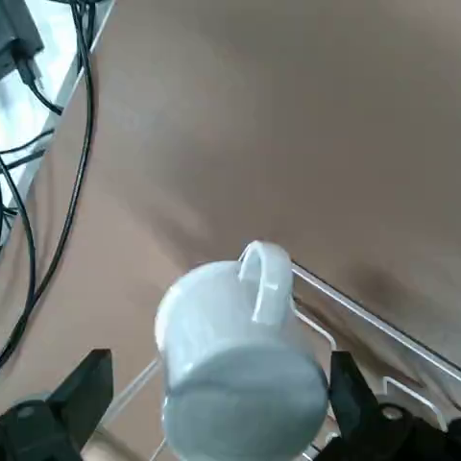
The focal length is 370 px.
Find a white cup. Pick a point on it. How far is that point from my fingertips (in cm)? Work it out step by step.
Where the fingertips would meet: pixel (223, 356), depth ≈ 15.6 cm
White cup: pixel (246, 399), depth ≈ 13.1 cm
Forward = object depth − fingertip depth = 13.1 − 15.6 = -2.5 cm
Right of the fingertips ≈ 1.0 cm
Down from the fingertips ≈ 0.7 cm
Total distance = √(forward² + right² + down²) = √((-2.5)² + 1.0² + 0.7²) = 2.8 cm
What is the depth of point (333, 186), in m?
0.277
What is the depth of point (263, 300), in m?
0.137
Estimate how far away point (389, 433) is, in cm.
8.8
